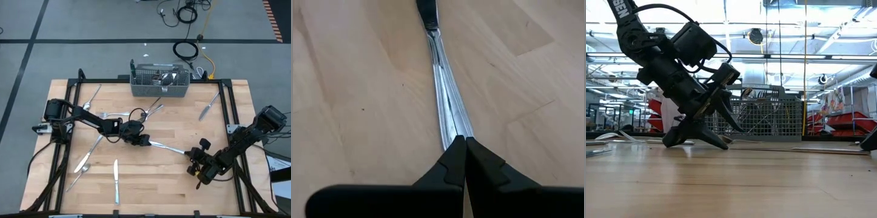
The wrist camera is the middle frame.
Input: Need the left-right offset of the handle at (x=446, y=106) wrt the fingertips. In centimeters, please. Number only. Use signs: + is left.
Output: 1.0
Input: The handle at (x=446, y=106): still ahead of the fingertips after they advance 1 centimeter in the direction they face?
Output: Yes.
